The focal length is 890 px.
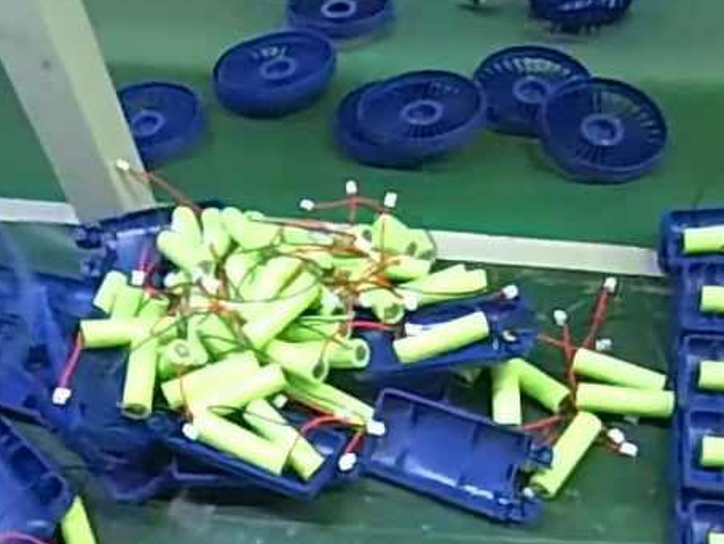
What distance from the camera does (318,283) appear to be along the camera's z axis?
47.5 centimetres

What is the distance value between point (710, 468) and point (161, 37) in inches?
28.45

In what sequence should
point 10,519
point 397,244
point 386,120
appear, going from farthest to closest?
point 386,120 → point 397,244 → point 10,519

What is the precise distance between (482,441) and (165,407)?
0.161m

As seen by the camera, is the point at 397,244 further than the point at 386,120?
No

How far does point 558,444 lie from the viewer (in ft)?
1.450

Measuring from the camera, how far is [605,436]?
45.2 cm

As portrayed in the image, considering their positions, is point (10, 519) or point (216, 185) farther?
point (216, 185)

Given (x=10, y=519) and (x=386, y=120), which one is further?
(x=386, y=120)

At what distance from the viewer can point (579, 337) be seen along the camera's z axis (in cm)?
49.9

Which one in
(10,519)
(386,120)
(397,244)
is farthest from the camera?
(386,120)

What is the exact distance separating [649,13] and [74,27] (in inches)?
20.49

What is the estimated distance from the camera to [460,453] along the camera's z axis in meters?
0.444

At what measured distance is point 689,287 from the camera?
0.485m

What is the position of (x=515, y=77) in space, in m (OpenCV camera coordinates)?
(0.112, -0.136, 0.668)

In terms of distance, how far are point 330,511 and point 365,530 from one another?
2.2 centimetres

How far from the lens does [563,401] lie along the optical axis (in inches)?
18.20

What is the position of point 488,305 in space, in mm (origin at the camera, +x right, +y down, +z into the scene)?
(67, 19, 467)

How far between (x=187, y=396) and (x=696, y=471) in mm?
251

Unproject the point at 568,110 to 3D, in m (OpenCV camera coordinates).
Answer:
(0.142, -0.107, 0.630)

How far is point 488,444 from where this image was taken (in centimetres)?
43.8

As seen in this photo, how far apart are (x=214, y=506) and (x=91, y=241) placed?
0.651 feet

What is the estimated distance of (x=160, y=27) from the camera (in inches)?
37.04
